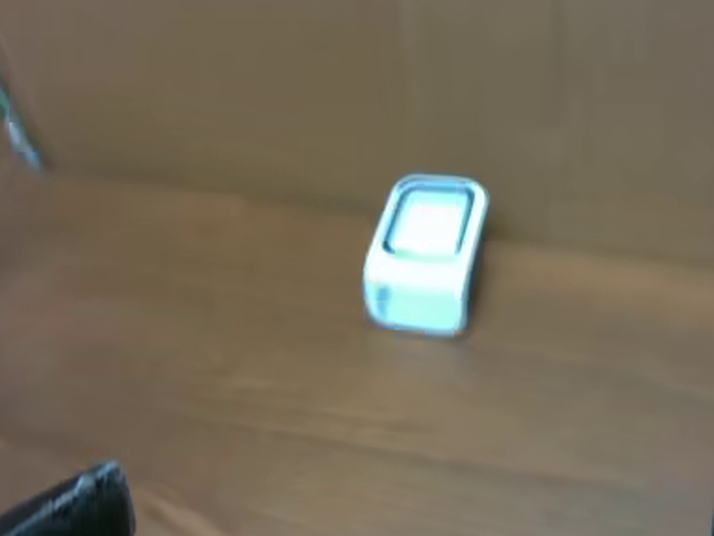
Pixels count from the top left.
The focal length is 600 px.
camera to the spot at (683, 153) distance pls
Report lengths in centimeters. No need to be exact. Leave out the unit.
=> 49
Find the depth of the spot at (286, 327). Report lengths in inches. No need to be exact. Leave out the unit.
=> 22
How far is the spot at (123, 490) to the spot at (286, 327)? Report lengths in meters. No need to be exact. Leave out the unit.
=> 0.47
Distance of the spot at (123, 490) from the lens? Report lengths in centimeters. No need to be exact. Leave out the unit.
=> 10
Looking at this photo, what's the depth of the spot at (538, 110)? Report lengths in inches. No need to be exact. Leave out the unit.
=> 21
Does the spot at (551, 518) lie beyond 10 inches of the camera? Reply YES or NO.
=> YES
